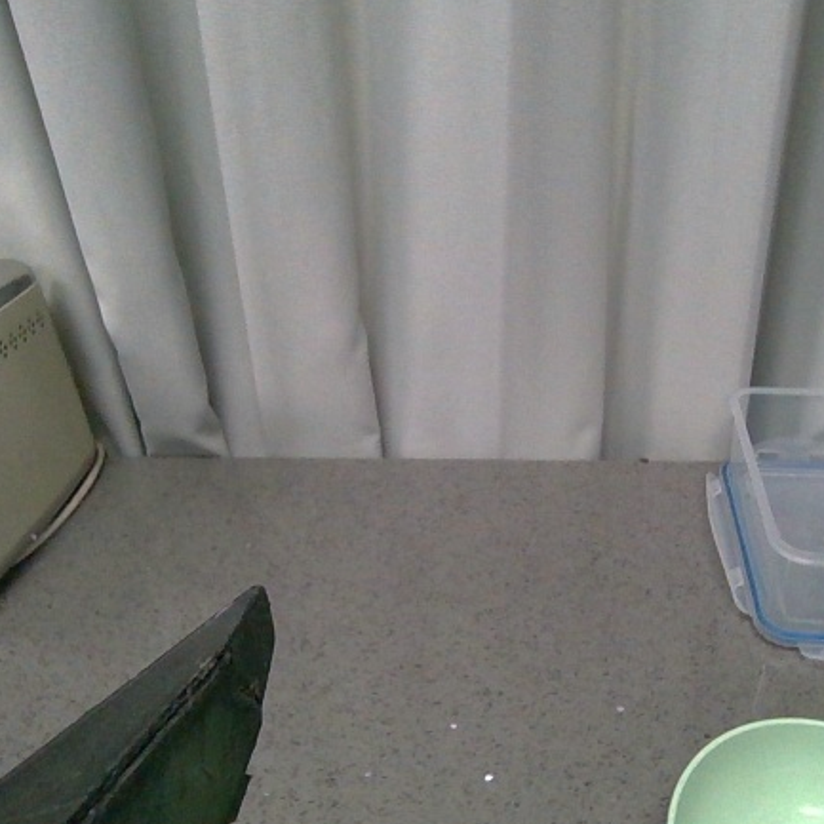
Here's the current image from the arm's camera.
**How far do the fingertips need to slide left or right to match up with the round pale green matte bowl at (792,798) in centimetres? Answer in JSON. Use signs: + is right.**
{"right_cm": 12.6}

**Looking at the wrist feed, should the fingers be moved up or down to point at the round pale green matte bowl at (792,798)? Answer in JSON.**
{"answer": "down"}

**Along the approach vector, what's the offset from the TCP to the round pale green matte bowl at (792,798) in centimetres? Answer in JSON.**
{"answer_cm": 14.6}

